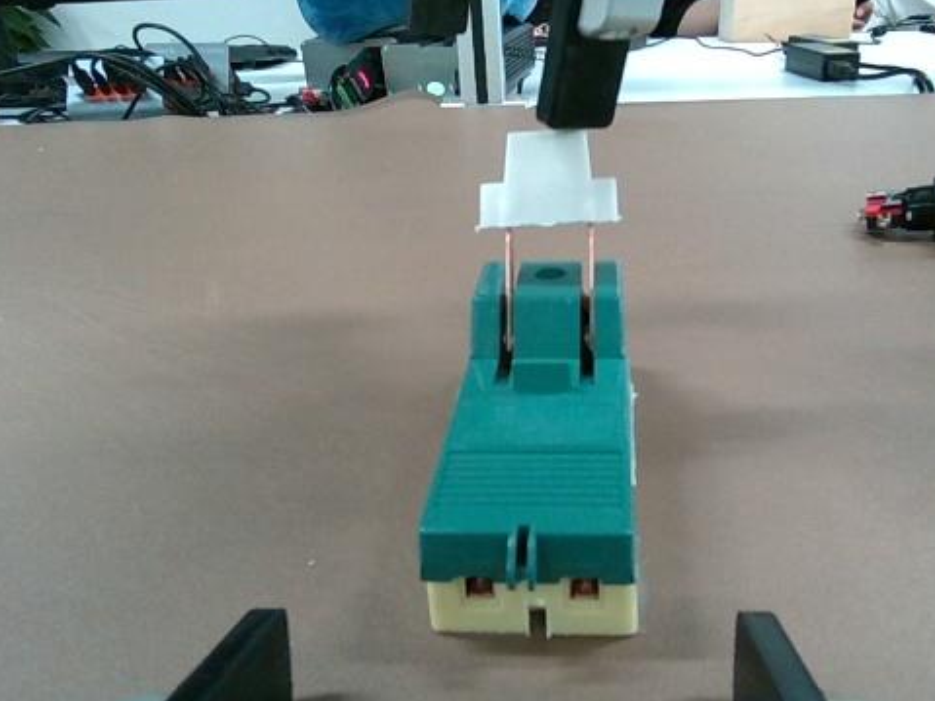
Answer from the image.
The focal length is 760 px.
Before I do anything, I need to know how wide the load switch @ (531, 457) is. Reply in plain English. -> Around 0.043 meters, I'd say.
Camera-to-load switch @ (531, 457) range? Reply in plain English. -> Approximately 0.167 meters.
